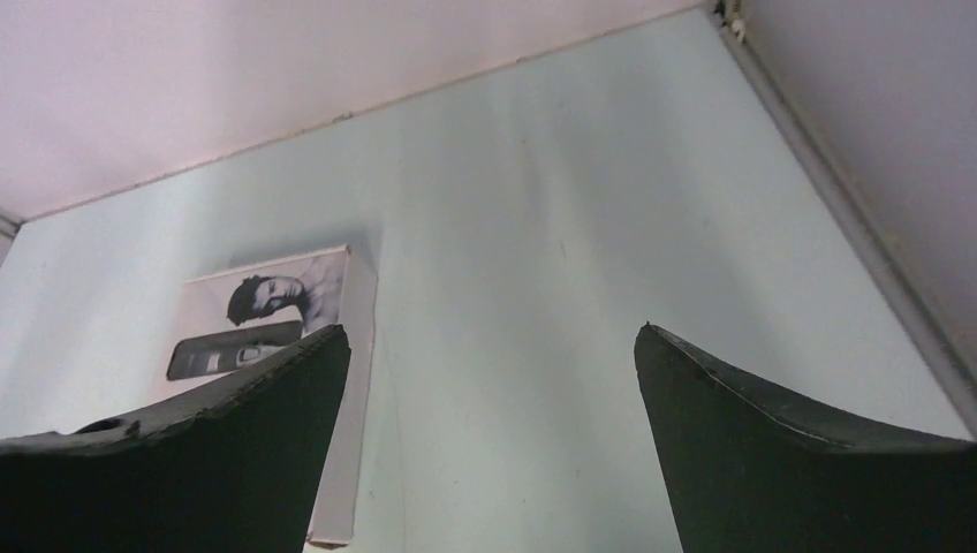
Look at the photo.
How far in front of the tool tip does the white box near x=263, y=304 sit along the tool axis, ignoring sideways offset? 8.2 in
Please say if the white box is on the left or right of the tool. left
